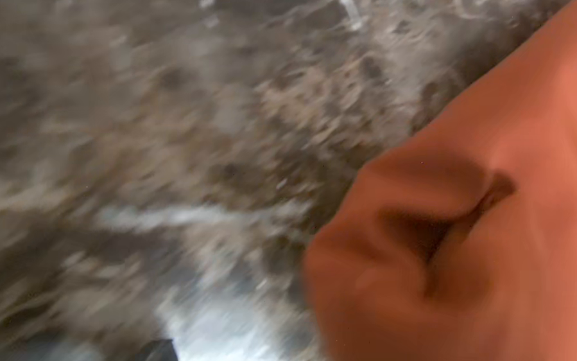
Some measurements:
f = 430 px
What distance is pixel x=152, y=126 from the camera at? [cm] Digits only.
10.2
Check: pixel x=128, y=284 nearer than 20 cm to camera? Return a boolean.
True
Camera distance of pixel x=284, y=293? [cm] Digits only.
12.3
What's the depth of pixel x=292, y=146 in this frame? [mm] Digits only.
116
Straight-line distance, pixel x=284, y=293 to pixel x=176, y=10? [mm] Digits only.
71
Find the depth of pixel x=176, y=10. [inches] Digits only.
3.9
